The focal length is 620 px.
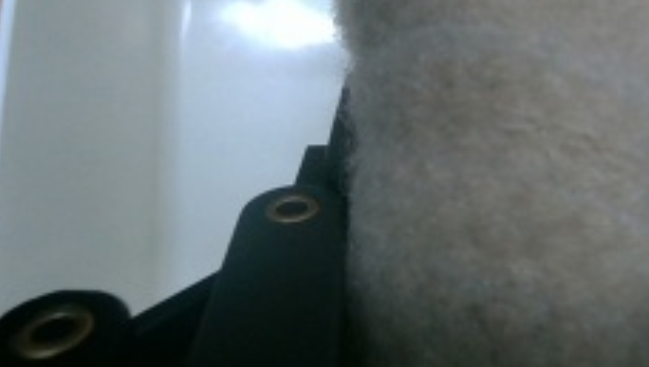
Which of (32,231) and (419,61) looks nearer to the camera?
(419,61)

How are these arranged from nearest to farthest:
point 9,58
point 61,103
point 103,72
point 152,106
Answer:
1. point 9,58
2. point 61,103
3. point 103,72
4. point 152,106

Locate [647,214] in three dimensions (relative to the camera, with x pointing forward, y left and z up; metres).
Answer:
(0.065, -0.036, -0.004)

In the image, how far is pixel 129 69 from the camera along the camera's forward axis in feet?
0.727

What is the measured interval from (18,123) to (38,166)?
13mm

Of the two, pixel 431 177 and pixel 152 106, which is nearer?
pixel 431 177

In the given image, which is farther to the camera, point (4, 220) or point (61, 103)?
point (61, 103)

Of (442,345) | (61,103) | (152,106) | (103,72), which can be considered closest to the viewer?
(442,345)

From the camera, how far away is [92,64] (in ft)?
0.641

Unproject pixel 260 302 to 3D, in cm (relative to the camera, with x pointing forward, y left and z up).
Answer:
(6.6, 0.6, -1.2)

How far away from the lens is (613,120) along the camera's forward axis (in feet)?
0.219

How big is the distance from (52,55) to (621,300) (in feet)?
0.524

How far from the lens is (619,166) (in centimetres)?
6.5

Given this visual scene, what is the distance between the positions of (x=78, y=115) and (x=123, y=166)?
0.034 m

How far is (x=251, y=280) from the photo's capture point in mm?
70

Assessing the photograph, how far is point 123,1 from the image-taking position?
0.703 ft

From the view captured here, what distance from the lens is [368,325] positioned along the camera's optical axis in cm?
6.9

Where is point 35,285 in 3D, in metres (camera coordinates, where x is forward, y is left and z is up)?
(0.172, 0.071, -0.025)

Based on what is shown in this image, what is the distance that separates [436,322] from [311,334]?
0.52 inches

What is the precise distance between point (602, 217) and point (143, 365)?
0.170ft

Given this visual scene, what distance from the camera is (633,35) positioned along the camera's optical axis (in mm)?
72

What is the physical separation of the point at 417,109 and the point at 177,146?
18.4cm

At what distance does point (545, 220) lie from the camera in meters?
0.064
